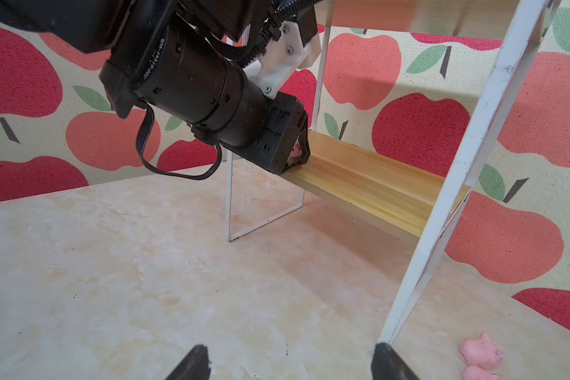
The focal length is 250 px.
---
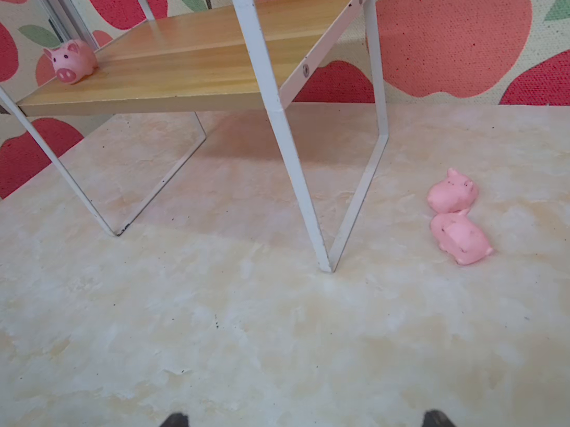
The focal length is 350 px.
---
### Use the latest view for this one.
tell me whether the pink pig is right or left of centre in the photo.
left

